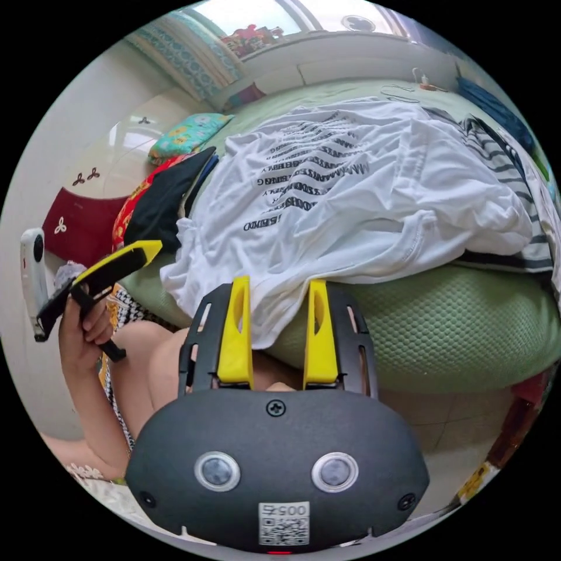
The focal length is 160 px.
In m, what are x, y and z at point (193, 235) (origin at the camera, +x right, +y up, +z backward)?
(-0.169, 0.090, -0.279)

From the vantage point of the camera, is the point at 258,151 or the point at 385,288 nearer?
the point at 385,288

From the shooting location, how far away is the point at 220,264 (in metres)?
0.24

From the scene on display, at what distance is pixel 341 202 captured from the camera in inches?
5.74

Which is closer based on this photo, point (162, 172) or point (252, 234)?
point (252, 234)

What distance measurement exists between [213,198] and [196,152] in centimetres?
63.9

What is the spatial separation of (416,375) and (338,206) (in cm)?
17.5

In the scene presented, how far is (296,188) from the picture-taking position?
0.621ft

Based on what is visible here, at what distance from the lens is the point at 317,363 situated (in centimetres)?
6.4

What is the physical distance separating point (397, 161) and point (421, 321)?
0.581 ft

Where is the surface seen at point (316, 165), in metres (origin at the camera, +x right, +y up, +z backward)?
(0.048, 0.163, -0.190)

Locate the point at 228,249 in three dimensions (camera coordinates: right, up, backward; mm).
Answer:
(-82, 52, -239)

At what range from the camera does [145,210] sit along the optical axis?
31.8 centimetres

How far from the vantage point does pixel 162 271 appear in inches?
10.48

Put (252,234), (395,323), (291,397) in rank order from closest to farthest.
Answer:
(291,397) < (395,323) < (252,234)

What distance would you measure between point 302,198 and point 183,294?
0.23m

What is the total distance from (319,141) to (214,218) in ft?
0.81

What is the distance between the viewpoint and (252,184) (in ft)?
0.84

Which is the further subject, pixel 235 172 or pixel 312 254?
pixel 235 172

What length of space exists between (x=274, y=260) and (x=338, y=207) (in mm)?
91

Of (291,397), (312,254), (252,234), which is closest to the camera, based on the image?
(291,397)

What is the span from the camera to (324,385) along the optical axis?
2.31 inches

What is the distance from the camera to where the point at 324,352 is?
0.07m
